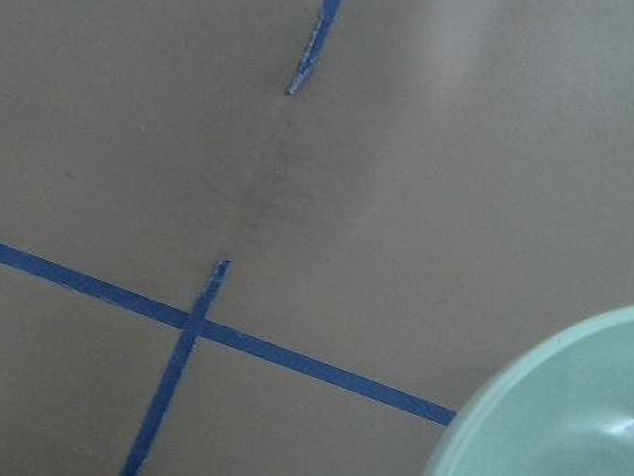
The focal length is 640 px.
Straight-line distance, the surface at (89, 438) to the surface at (409, 73): 9.2 in.
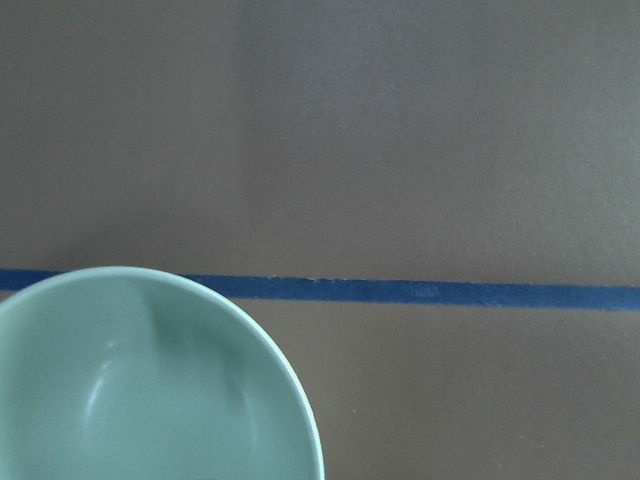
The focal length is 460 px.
Straight-line distance, the surface at (211, 390) to the surface at (177, 59): 5.8 in.
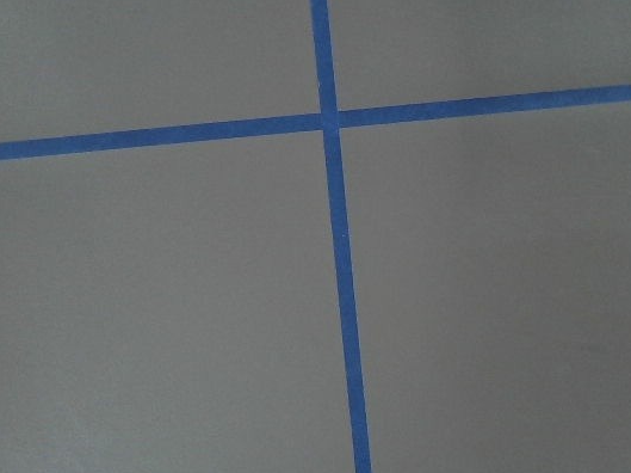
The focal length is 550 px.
Straight-line distance, the surface at (586, 17) to the surface at (322, 135): 6.7 in.
